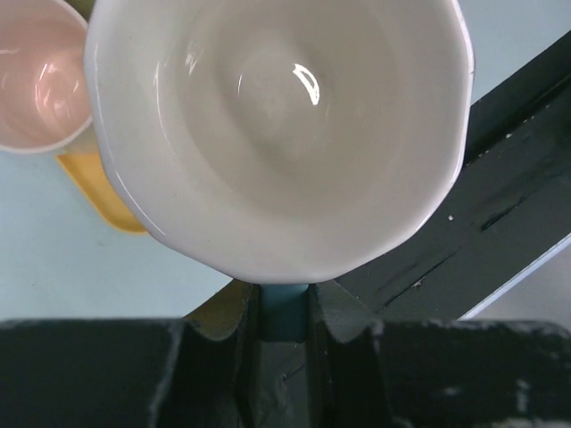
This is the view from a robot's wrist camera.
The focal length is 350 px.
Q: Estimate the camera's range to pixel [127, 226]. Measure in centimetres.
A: 27.8 cm
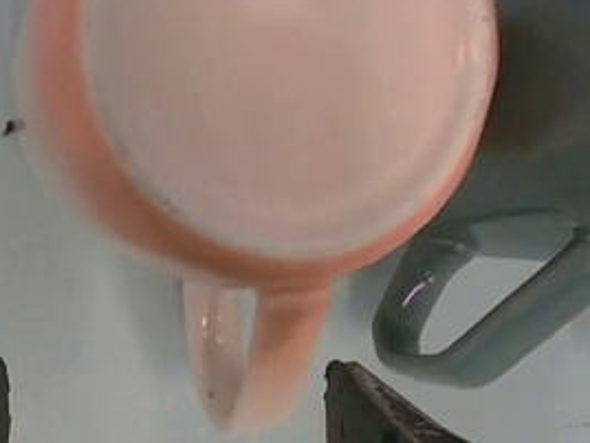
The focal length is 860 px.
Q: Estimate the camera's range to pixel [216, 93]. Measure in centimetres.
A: 14.0 cm
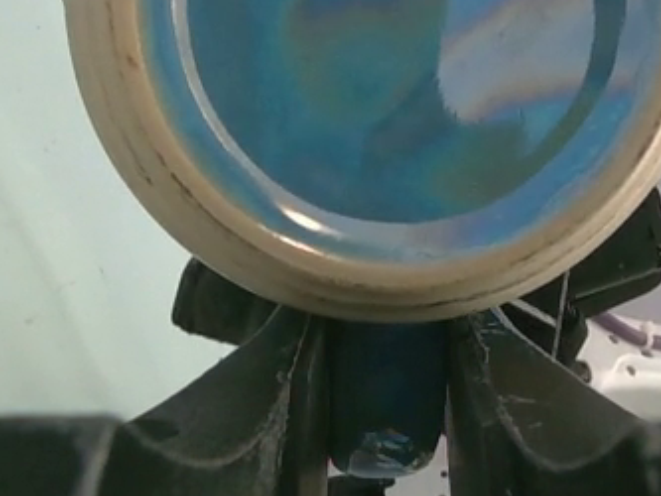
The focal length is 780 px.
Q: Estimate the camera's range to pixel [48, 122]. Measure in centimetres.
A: 67.2 cm
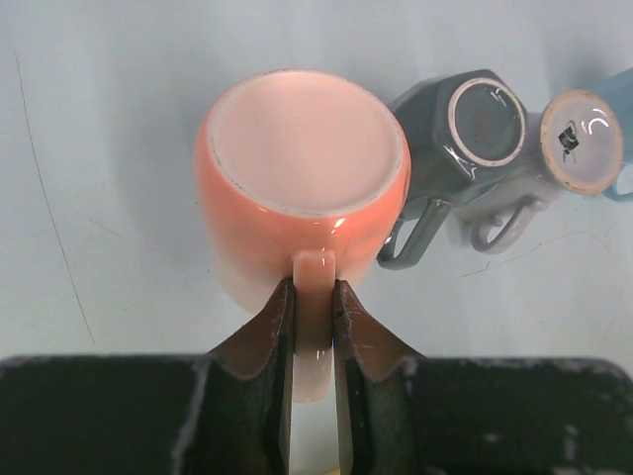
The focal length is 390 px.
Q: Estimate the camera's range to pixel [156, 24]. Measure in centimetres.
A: 26.1 cm
